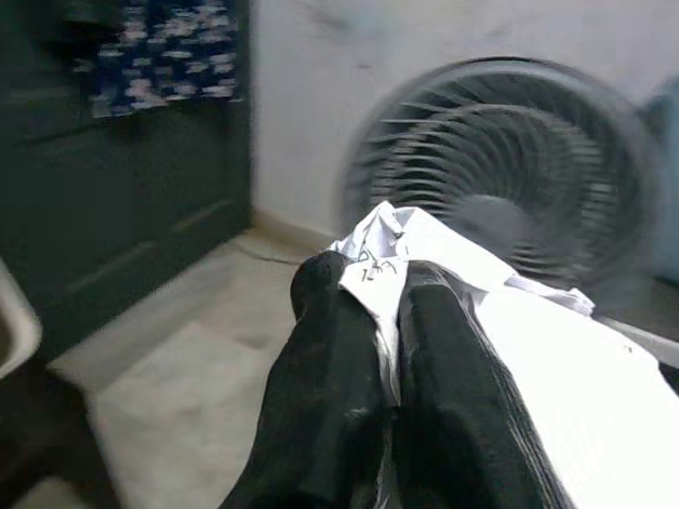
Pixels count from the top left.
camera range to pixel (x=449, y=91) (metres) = 0.347
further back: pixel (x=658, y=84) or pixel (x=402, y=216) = pixel (x=658, y=84)
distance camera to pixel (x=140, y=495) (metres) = 0.801
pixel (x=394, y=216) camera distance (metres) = 0.098
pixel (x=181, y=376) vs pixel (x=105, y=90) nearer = pixel (x=105, y=90)
